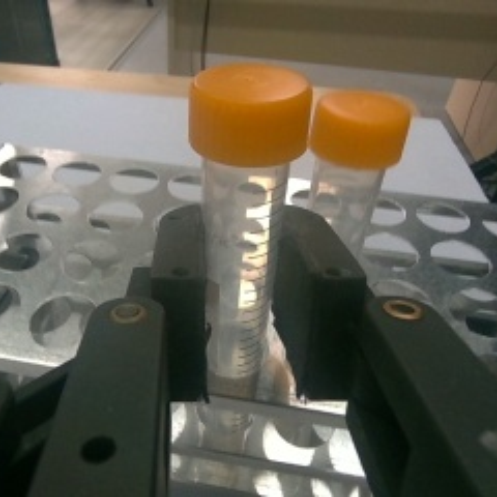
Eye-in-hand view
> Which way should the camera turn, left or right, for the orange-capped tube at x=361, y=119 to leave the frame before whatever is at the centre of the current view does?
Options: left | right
left
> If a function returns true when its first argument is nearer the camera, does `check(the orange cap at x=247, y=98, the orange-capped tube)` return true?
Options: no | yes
yes
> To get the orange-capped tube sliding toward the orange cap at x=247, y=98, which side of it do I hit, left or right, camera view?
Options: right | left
right
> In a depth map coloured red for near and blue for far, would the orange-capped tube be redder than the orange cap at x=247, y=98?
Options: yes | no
no
